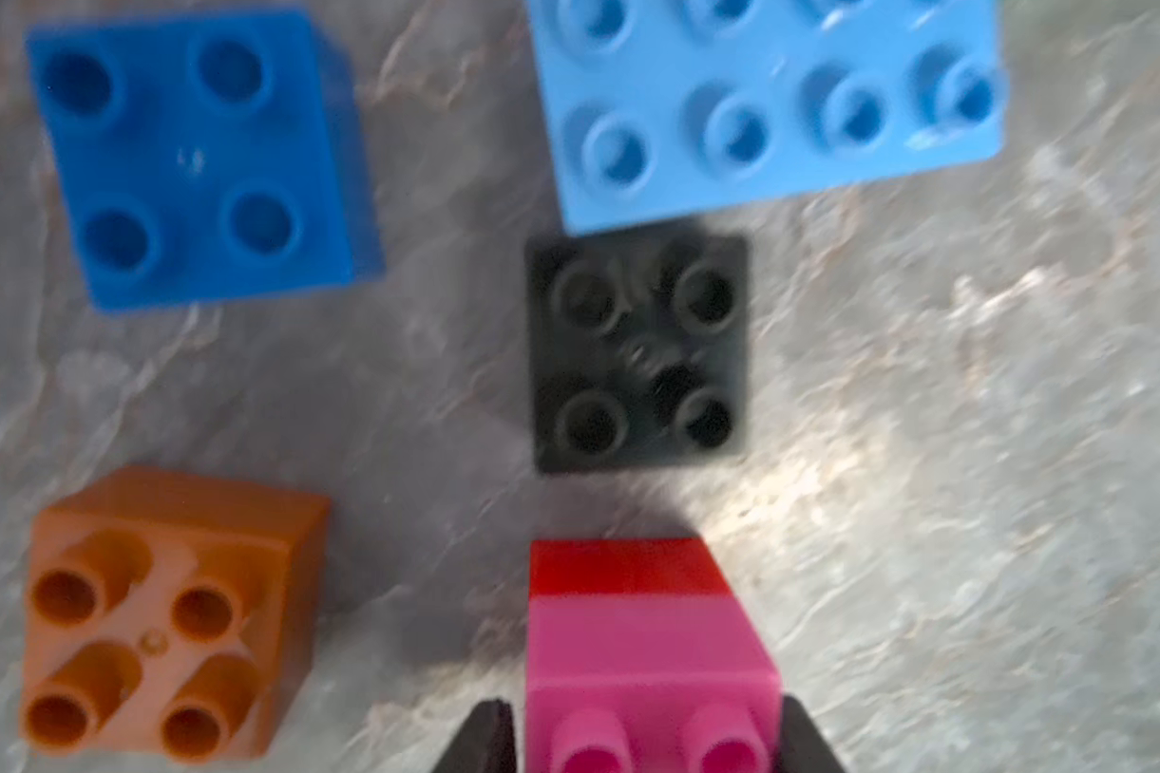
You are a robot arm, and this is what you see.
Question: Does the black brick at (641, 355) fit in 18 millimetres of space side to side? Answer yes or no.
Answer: No

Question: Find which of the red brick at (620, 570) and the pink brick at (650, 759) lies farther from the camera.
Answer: The red brick

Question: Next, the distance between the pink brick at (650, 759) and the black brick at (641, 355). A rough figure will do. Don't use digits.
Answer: Forty-eight millimetres

